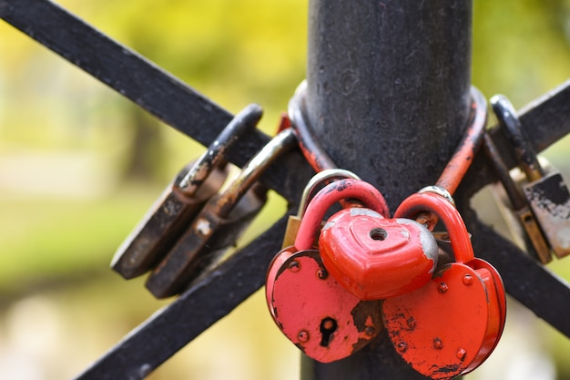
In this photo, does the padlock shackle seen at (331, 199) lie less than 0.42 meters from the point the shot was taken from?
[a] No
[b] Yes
a
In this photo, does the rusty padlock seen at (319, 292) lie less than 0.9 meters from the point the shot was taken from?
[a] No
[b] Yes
b
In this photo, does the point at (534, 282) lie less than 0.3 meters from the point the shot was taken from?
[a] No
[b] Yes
a
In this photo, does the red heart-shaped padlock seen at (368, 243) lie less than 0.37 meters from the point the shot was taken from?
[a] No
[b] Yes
a
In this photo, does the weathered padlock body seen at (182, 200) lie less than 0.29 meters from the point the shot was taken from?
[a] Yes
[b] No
b
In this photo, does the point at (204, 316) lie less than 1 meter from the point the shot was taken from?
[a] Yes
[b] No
a
